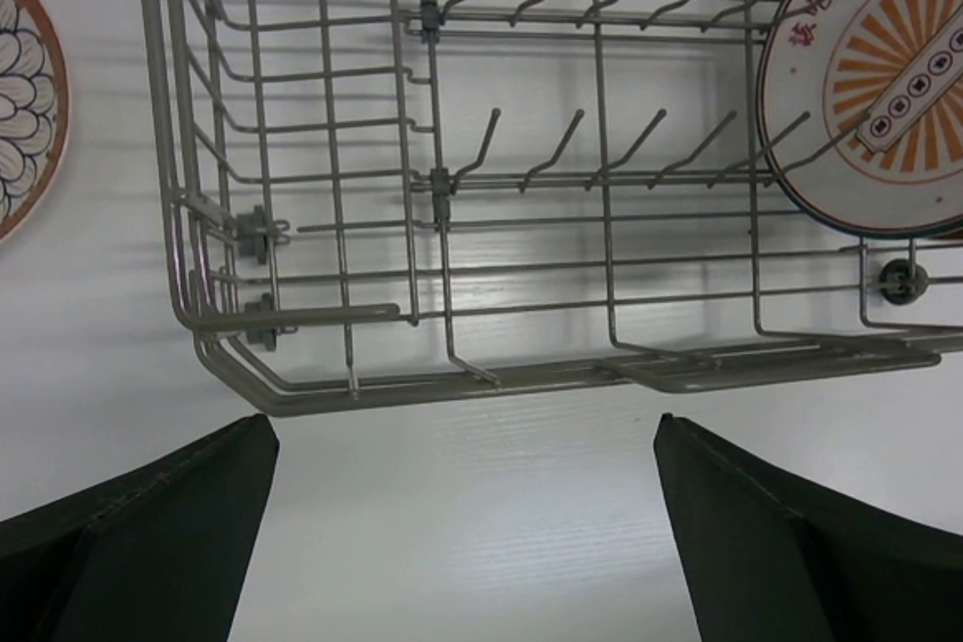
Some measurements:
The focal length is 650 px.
Prompt: What is the depth gap between the gripper fingertips and the rack @ column 369, row 257, along the approach direction only?
Response: 22.7 cm.

Prompt: Tell me how much farther the gripper must advance to line up with the plate @ column 891, row 67.
Response: 29.1 cm.

Prompt: Tell me whether the plate @ column 891, row 67 sits left of the fingers.
Response: No.

Prompt: What lateral offset do the fingertips have to make up to be aligned with the rack @ column 369, row 257?
Response: Left 6.8 cm.

